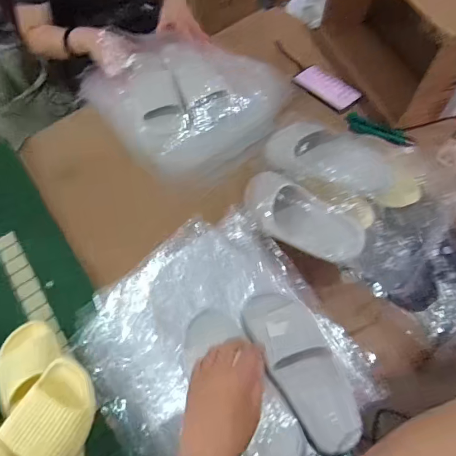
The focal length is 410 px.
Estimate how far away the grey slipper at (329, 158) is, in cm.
73.5
